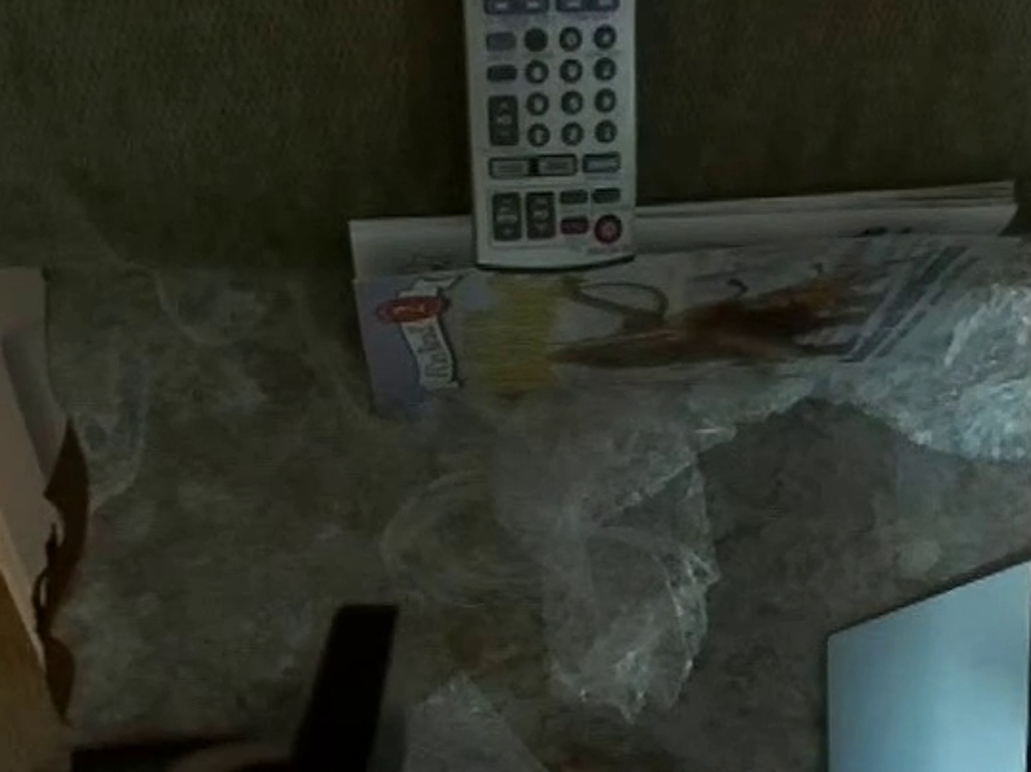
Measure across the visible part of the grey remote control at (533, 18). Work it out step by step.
Actual span ≈ 4.9 cm
Edges: (466, 19), (633, 17)
Span in the image = sqrt((633 - 466)^2 + (19 - 17)^2) = 167 px
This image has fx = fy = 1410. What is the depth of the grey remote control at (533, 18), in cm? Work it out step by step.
Depth = focal length * actual span / span in the image = 1410 * 4.9 / 167 = 41.4 cm
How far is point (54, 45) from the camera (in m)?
0.41
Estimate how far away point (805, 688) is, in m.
0.71
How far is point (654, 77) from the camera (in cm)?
44.6
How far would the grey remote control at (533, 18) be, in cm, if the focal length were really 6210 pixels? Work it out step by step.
Depth = focal length * actual span / span in the image = 6210 * 4.9 / 167 = 182.2 cm
